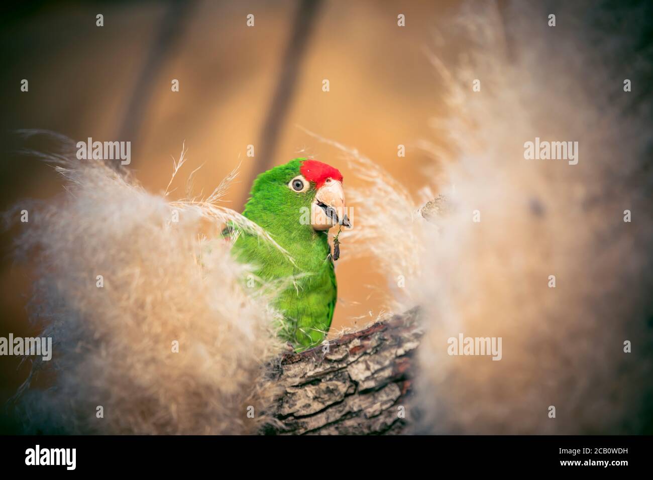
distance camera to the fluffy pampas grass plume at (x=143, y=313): 14.2 in
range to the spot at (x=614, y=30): 14.2 in
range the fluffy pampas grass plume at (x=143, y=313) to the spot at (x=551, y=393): 9.9 in
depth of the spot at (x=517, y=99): 14.3 in
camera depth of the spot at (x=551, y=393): 13.5 in
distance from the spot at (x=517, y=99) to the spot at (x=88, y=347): 12.2 in
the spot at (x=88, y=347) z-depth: 14.2 in
